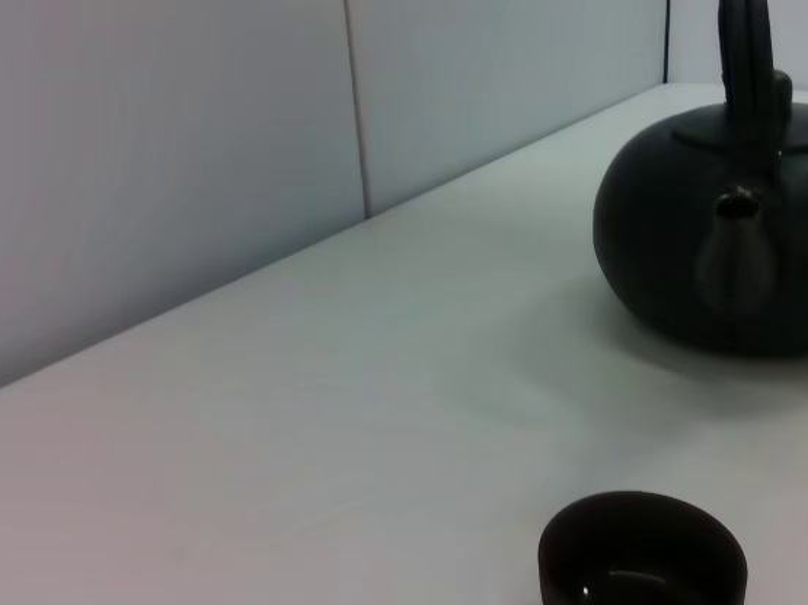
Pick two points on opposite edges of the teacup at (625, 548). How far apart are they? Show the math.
Actual size: about 5.0 cm
Opposite edges: (539, 548), (740, 548)
Size in pixels = 740 - 539 = 201 px
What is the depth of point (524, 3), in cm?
62.5
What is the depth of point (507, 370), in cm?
36.6
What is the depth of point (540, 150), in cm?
65.4
